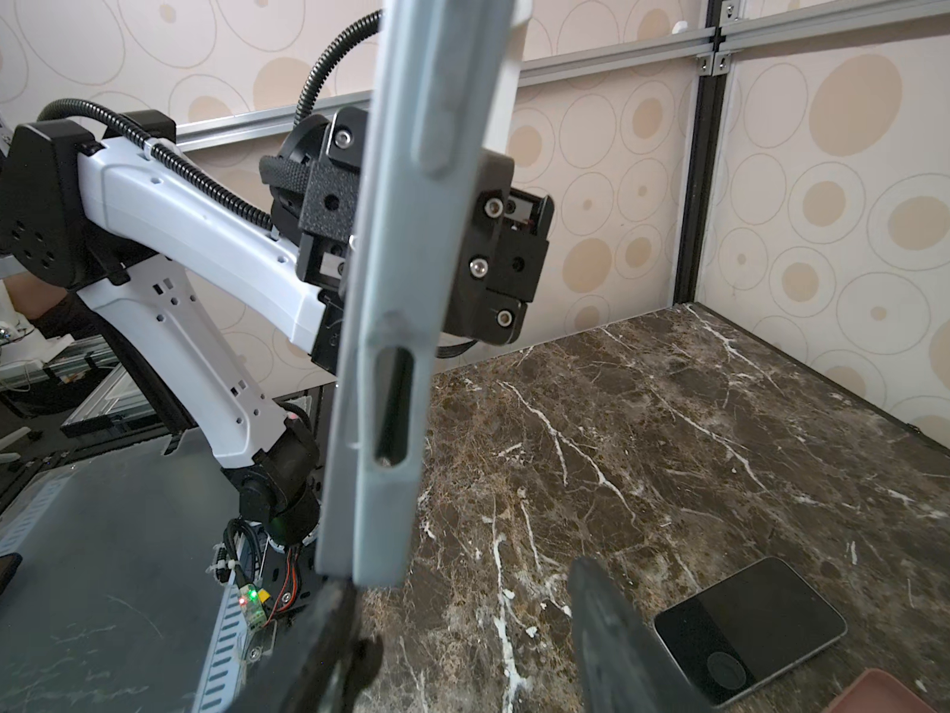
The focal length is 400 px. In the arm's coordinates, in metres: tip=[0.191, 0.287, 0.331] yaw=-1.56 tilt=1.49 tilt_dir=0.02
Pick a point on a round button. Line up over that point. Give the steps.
Round button: pixel (727, 671)
Going straight down, the gripper lands at: (463, 580)
Offset right in the image ≈ 0.175 m
Offset up in the image ≈ 0.094 m, ignoring height (the point only appears below the landing spot because of the viewpoint)
Image right, in the arm's axes = (cos(yaw), sin(yaw)) = (cos(-1.56), sin(-1.56)) = (0.011, -1.000)
Image up, in the arm's axes = (-sin(yaw), cos(yaw)) = (1.000, 0.011)
Move = offset right × image right + offset up × image up = 0.175 × (0.011, -1.000) + 0.094 × (1.000, 0.011) = (0.096, -0.174) m
Goal = tip + move = (0.191, 0.287) + (0.096, -0.174) = (0.287, 0.113) m
Length of the move = √(0.096² + (-0.174)²) = 0.199 m
Lined up to begin with (within 0.02 m)? 0.199 ≥ 0.02, so no
